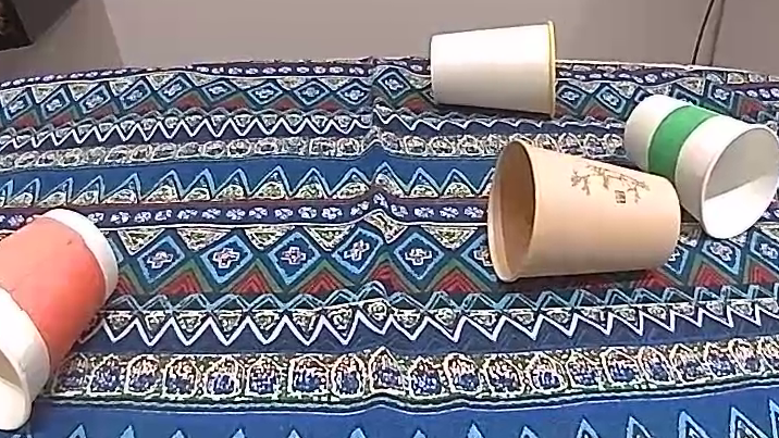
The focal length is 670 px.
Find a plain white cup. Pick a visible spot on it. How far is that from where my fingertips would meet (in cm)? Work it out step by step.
Where the fingertips would meet: at (380, 437), depth ≈ 13.1 cm
Plain white cup: at (494, 66), depth ≈ 46.7 cm
Forward = object depth - fingertip depth = 46.7 - 13.1 = 33.6 cm
Right of the fingertips ≈ 8.2 cm
Down from the fingertips ≈ -17.7 cm
Distance = sqrt(forward^2 + right^2 + down^2) = sqrt(33.6^2 + 8.2^2 + (-17.7)^2) = 38.9 cm
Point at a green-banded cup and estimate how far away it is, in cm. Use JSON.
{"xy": [706, 175], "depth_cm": 34.7}
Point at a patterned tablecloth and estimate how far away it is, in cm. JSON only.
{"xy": [385, 425], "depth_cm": 26.9}
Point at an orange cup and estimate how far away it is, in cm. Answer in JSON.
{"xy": [10, 300], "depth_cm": 24.0}
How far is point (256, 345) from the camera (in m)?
0.308
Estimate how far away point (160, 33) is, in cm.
116.6
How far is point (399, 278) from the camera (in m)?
0.347
